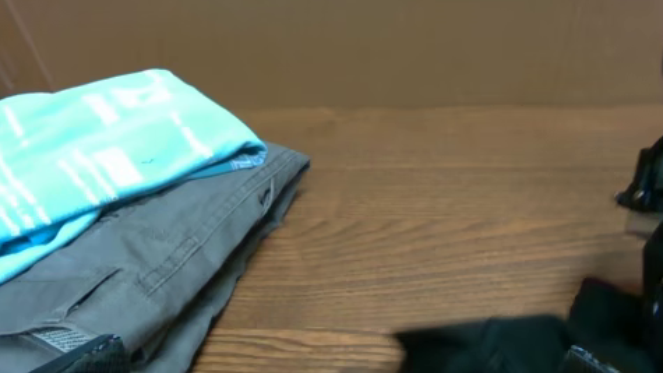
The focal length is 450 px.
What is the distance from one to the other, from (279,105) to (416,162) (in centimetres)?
22.6

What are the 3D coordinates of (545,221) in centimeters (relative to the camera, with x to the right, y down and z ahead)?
(18.5, 3.0, 38.3)

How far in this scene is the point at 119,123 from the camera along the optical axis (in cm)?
36.2

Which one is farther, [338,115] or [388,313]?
[338,115]

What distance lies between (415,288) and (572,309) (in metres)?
0.10

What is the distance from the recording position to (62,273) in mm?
262

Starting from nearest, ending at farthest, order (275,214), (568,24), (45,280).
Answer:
(45,280)
(275,214)
(568,24)

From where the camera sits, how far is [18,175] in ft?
1.02

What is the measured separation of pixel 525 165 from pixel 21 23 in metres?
0.62

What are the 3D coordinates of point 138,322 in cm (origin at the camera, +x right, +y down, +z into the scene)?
(-9.7, 6.8, 22.9)

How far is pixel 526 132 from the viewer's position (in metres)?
0.53

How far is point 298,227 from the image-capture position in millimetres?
397

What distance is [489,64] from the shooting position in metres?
0.56

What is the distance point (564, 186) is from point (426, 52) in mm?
238

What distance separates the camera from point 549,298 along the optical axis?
310 mm

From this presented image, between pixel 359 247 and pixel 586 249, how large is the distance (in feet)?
0.60

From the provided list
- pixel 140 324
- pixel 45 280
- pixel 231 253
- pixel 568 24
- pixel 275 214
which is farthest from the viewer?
pixel 568 24

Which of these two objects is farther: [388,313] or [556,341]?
[388,313]

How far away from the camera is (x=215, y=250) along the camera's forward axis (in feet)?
0.98

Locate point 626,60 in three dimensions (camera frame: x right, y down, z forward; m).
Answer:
(0.364, -0.155, 0.546)

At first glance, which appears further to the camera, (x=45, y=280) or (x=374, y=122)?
(x=374, y=122)

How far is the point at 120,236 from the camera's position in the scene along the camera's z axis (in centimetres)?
28.4

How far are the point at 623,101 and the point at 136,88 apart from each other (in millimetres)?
577
